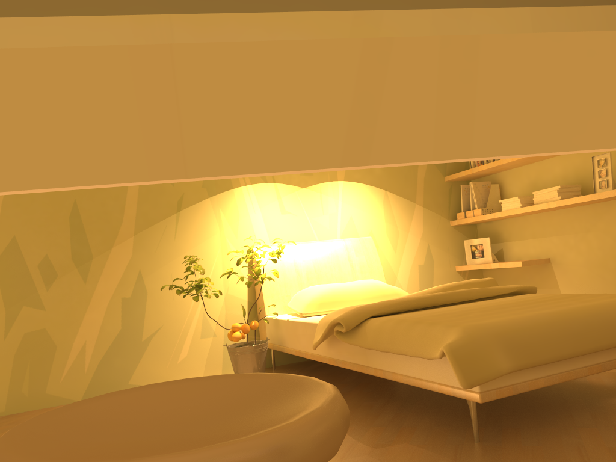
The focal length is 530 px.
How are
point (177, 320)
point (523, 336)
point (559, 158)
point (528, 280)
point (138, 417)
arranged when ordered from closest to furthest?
point (138, 417)
point (523, 336)
point (177, 320)
point (559, 158)
point (528, 280)

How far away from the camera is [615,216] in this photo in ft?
11.9

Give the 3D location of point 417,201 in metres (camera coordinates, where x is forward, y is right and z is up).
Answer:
(4.61, 0.95, 0.26)

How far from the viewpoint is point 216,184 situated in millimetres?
3888

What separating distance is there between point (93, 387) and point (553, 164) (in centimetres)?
363

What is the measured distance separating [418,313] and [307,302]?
107 cm

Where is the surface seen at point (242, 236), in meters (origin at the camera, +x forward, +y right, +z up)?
(3.93, -0.48, -0.04)

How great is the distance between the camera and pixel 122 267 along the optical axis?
11.7 ft

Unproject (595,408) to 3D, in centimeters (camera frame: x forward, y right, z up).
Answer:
(216, 117, -72)

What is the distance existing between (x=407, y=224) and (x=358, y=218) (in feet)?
1.58

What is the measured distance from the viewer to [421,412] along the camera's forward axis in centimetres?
236

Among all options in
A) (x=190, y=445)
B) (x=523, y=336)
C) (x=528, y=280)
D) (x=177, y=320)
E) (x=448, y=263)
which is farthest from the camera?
(x=448, y=263)

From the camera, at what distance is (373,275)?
4.14m

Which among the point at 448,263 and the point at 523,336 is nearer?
the point at 523,336

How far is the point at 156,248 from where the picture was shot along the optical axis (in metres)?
3.66

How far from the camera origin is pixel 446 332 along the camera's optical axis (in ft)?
6.22

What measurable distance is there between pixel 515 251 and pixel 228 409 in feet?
14.0

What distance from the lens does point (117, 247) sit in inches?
140

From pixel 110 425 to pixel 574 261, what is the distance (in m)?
4.03

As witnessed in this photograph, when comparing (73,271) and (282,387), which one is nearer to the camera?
(282,387)

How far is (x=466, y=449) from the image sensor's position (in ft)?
6.08

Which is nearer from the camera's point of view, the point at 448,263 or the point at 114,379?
the point at 114,379

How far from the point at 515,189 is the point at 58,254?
3498 mm
